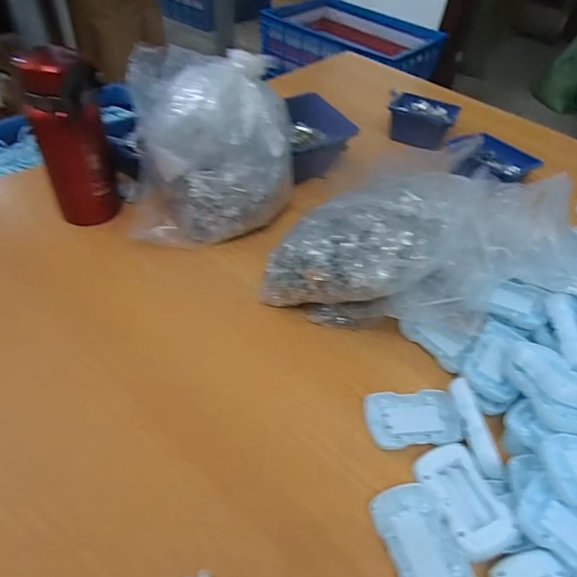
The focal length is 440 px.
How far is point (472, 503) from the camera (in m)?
0.362
